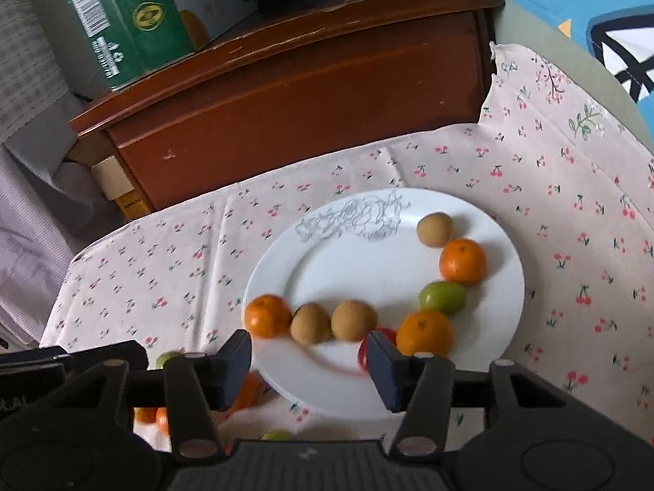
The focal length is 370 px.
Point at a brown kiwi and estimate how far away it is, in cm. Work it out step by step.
Position in the image: (354, 320)
Edges: (331, 319), (377, 322)
Size in the image = sqrt((377 - 331)^2 + (322 - 319)^2) = 46 px
Actual size: about 2.9 cm
Depth = focal length * actual size / size in the image = 370 * 2.9 / 46 = 23.3 cm
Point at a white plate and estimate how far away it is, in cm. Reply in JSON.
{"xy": [354, 247], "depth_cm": 30.1}
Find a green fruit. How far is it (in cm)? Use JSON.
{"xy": [446, 297], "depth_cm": 21.8}
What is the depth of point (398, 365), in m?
0.10
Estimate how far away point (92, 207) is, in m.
0.58
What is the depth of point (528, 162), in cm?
30.3
